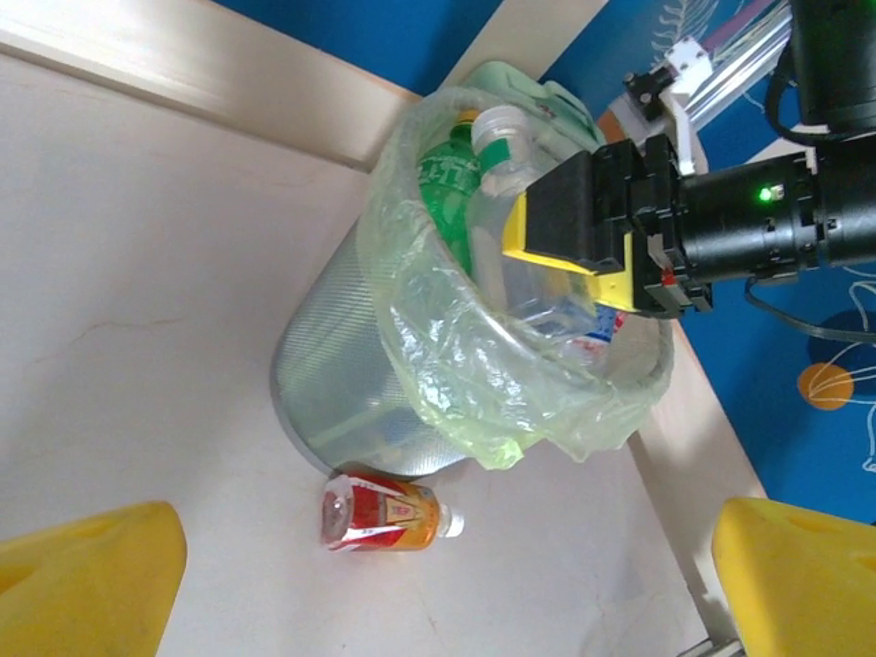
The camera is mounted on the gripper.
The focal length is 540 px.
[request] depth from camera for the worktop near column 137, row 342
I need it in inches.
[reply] 18.1 in
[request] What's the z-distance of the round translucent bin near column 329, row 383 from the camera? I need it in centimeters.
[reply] 43.7 cm
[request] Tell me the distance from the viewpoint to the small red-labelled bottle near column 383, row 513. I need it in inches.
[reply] 17.7 in
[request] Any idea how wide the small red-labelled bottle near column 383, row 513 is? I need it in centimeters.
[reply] 6.2 cm
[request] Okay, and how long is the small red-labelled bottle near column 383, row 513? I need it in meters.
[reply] 0.119 m
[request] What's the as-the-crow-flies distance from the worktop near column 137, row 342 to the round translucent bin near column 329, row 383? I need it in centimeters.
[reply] 17.5 cm
